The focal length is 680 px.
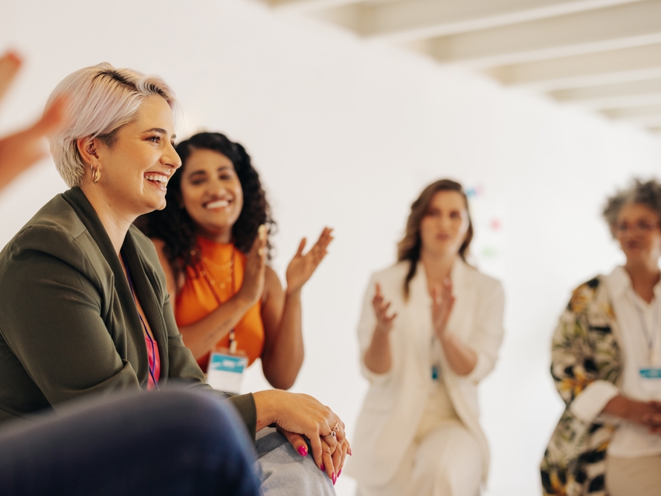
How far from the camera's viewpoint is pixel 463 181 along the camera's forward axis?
5331mm

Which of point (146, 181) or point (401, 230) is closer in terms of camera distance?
point (146, 181)

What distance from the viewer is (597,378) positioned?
3037 mm

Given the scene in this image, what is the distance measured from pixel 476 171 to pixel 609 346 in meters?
2.64

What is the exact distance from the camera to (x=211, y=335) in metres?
2.42

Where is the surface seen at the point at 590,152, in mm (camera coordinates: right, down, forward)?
(2597, -957, 6805)

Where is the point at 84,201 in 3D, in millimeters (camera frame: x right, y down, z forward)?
(-559, -106, 1541)

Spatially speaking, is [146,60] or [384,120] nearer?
[146,60]

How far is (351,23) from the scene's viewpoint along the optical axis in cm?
445

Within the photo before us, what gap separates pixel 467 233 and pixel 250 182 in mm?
1167

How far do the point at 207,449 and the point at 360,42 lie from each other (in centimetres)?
404

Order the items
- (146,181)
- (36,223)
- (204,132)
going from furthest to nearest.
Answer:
(204,132) → (146,181) → (36,223)

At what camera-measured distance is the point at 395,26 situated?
4.30 metres

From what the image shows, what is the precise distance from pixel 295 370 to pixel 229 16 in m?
2.14

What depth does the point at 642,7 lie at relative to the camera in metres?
4.11

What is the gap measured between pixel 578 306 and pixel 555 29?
215 cm

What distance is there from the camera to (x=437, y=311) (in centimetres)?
295

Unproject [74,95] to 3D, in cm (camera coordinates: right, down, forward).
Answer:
(-59, -35, 157)

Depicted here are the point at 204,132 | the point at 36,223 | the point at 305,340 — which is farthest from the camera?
the point at 305,340

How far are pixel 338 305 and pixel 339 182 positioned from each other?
2.64ft

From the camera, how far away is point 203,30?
144 inches

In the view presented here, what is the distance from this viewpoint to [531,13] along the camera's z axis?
12.5 ft

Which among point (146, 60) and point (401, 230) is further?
point (401, 230)
